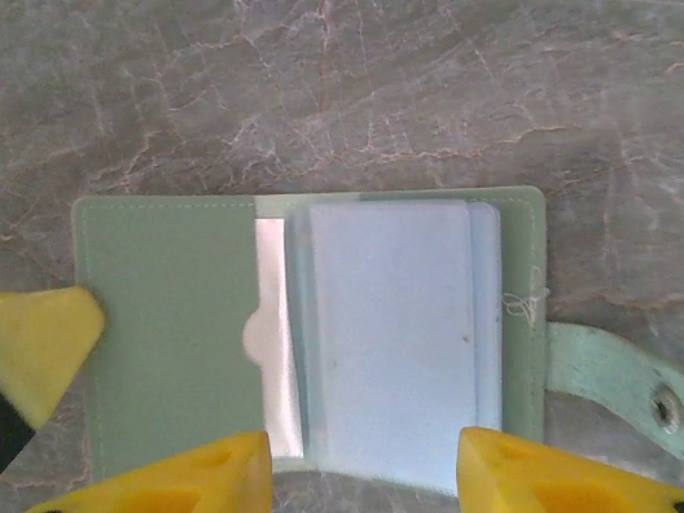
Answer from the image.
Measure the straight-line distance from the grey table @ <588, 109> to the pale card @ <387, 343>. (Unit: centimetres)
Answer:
It comes to 9 centimetres.
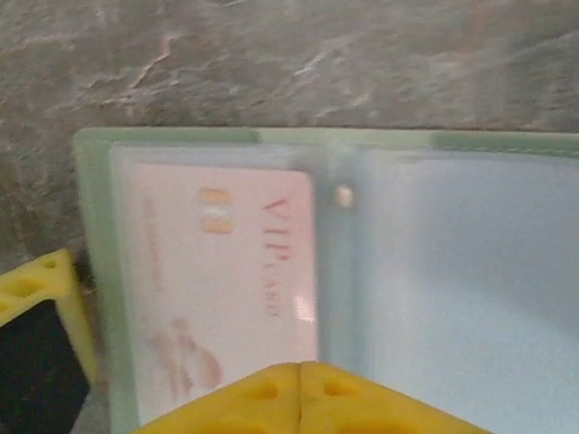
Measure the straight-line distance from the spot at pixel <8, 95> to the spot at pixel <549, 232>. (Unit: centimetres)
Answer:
It comes to 17 centimetres.
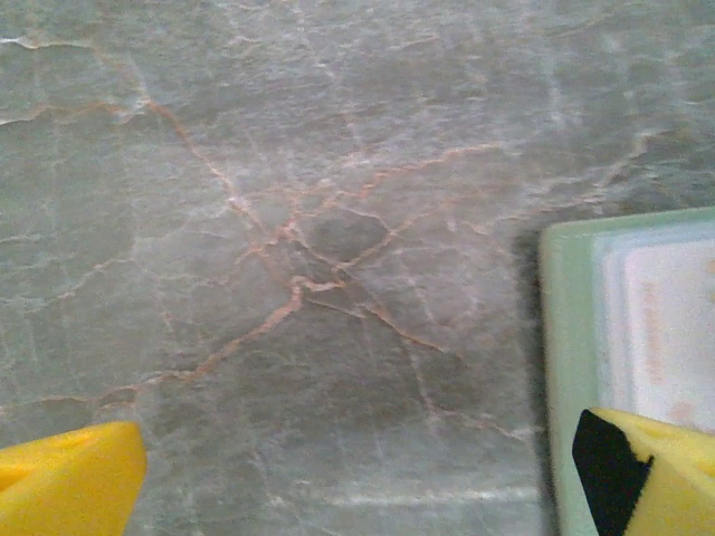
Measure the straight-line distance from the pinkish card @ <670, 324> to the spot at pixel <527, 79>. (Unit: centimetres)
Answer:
It comes to 8 centimetres.
